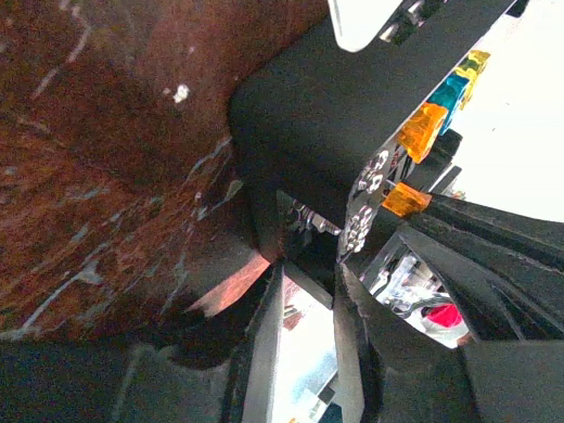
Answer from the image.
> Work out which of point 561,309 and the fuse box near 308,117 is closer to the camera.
The fuse box near 308,117 is closer.
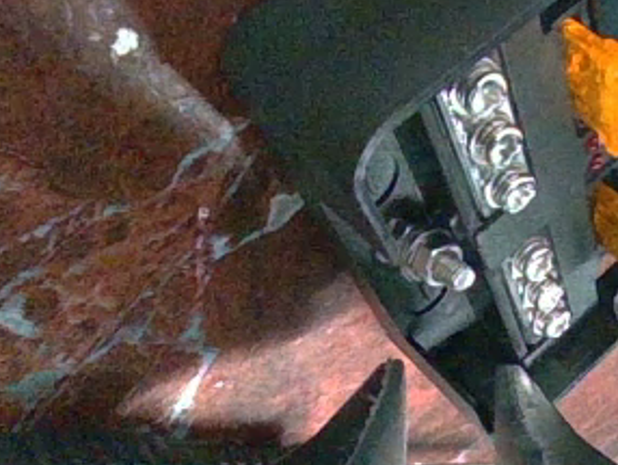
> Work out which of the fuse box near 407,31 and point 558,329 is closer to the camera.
The fuse box near 407,31 is closer.
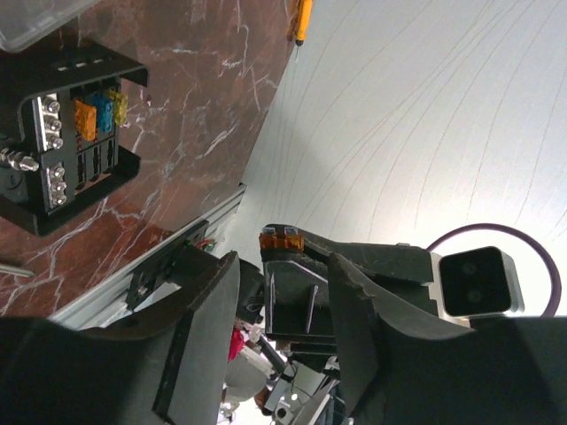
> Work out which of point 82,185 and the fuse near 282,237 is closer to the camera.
The fuse near 282,237 is closer.
